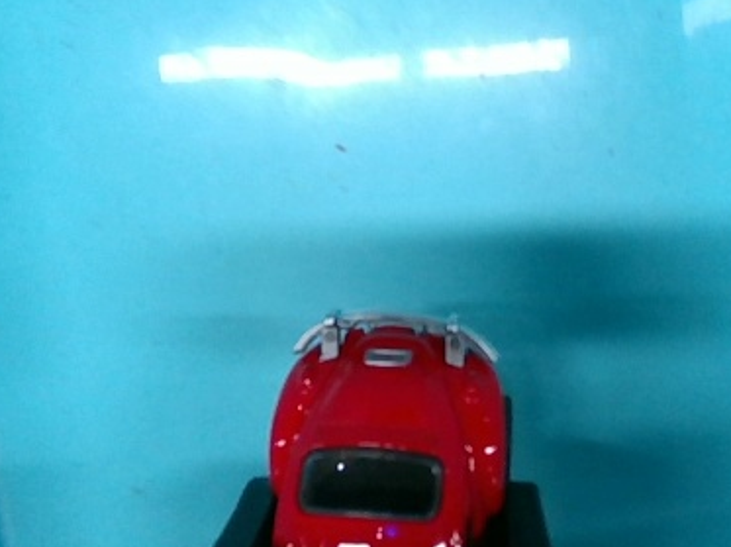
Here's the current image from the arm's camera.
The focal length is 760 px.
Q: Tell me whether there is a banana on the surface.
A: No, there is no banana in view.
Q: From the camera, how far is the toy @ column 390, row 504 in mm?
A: 127 mm
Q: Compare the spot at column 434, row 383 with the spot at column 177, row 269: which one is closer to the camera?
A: the spot at column 434, row 383
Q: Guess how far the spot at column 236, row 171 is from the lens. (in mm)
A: 195 mm
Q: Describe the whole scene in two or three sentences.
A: A red toy car with a silver bumper and a dark window sits at the bottom of the view, with black gripper fingers on either side of it. The surface beneath is a smooth, shiny blue, with bright light reflections near the top and a soft shadow on the right.
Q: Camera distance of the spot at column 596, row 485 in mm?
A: 193 mm
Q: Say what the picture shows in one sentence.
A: The picture shows a red toy car between black gripper fingers over a glossy blue surface.
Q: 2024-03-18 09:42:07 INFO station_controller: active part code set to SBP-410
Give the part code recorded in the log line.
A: SBP-410
